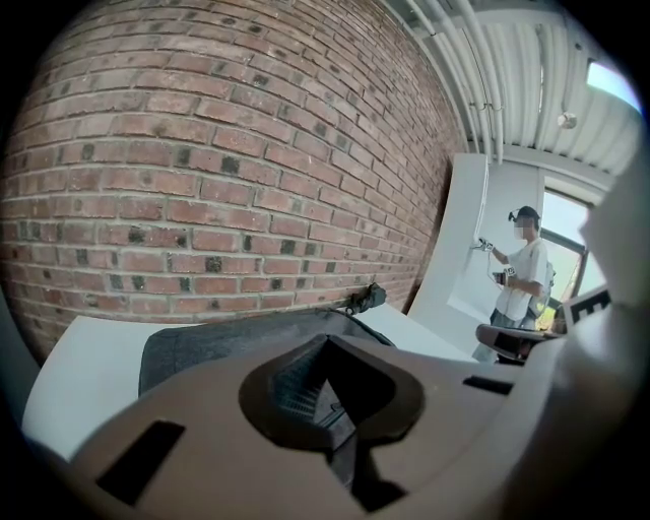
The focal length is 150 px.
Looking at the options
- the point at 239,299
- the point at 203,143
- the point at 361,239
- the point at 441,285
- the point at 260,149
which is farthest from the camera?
the point at 441,285

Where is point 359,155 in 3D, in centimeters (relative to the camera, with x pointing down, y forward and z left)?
(-35.7, 45.9, -11.6)

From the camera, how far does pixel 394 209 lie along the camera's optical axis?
674 mm

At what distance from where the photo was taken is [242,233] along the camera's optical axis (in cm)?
34.6

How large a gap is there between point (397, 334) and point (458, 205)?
107.2 cm

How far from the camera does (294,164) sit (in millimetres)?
357

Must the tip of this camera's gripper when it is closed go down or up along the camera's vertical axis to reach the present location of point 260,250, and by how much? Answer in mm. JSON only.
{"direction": "up", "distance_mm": 79}

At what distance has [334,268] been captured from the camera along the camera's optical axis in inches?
22.41

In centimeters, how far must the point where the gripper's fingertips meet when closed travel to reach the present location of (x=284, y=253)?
35.3

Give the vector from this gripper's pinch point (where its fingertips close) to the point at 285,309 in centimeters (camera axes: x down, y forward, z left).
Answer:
(11.5, 39.1, 14.1)

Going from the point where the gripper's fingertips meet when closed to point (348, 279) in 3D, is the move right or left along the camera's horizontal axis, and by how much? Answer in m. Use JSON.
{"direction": "right", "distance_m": 0.093}

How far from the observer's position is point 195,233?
0.926ft

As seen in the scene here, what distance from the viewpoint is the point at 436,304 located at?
101.3 centimetres

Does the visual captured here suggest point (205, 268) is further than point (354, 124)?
No

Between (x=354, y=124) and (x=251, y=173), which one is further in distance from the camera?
(x=354, y=124)

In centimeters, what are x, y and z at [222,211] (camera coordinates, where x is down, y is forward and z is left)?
(-11.0, 30.4, 23.3)

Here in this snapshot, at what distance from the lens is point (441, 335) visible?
3.116 ft

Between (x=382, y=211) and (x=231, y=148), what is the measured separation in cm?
58.3

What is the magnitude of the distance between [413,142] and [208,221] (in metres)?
0.936

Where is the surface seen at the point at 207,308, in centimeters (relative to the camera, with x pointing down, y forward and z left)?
(13.1, 34.6, 31.7)

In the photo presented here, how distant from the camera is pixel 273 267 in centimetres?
42.5

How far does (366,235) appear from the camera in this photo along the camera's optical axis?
24.02 inches

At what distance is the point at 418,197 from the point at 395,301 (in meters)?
0.729

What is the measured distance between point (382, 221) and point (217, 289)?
66.0 cm

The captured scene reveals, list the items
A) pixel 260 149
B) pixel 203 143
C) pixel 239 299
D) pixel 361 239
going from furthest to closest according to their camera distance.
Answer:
1. pixel 361 239
2. pixel 239 299
3. pixel 260 149
4. pixel 203 143

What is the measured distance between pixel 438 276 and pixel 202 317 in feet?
4.530

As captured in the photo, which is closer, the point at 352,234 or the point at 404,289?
the point at 352,234
